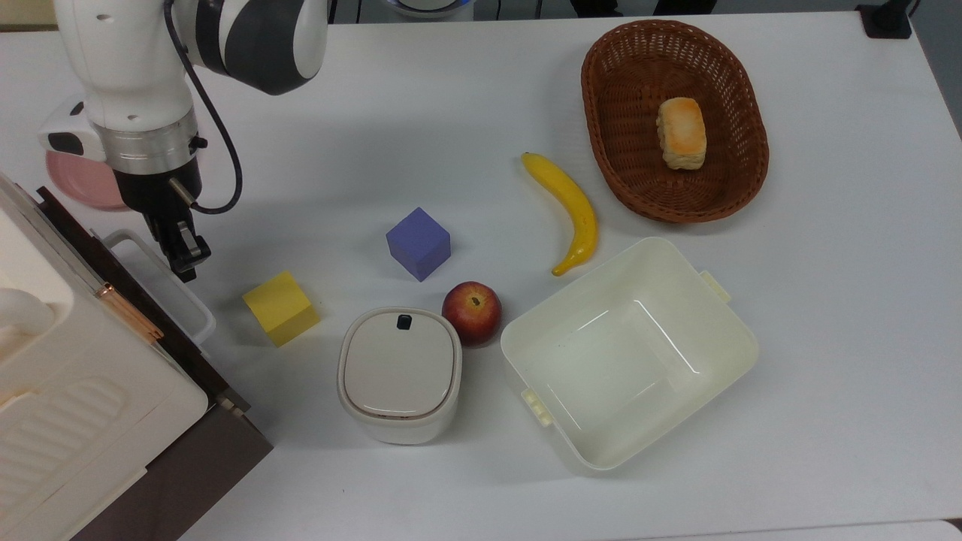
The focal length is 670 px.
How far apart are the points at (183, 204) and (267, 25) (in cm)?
19.9
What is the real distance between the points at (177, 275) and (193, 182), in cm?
14.4
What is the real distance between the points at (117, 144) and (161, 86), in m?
0.068
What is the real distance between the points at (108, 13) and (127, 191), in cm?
18.4
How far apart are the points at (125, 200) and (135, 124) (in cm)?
10.8
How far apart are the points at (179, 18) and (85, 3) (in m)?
0.091
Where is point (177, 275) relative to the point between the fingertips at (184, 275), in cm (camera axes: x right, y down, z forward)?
0.0, 0.0, -1.7
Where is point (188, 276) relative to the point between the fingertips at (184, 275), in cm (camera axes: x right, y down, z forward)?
1.0, 0.1, -1.4
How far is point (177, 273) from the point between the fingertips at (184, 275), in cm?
1.8
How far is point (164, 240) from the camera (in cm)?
68.1
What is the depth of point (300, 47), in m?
0.567
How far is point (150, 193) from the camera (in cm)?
61.5
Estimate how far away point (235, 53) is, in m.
0.565
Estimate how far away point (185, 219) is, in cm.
65.4
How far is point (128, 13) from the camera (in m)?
0.492
